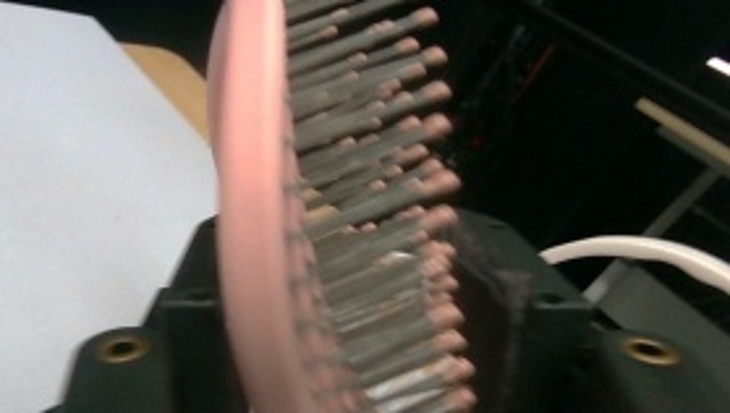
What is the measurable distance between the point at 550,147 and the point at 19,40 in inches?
60.52

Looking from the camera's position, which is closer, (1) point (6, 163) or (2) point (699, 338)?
(1) point (6, 163)

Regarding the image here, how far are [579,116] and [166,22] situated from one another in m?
1.114

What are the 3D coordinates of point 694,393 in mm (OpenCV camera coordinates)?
(37, 21, 68)

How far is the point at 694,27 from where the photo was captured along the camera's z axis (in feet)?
4.554

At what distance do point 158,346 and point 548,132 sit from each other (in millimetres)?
1760

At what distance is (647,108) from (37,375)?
0.989 meters

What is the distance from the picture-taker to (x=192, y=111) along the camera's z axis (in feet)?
1.513

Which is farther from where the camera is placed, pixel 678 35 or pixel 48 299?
pixel 678 35

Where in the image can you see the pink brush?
[315,257]

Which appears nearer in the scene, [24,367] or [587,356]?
[587,356]

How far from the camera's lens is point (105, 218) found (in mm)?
286

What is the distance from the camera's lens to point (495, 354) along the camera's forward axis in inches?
3.31

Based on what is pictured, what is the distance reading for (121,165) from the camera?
33.0 cm

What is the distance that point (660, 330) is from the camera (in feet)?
4.918

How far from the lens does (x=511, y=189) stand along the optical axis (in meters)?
1.816

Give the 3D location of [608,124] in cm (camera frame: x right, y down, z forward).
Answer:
(62.1, -21.1, 156.8)

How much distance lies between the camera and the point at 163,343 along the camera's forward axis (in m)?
0.070
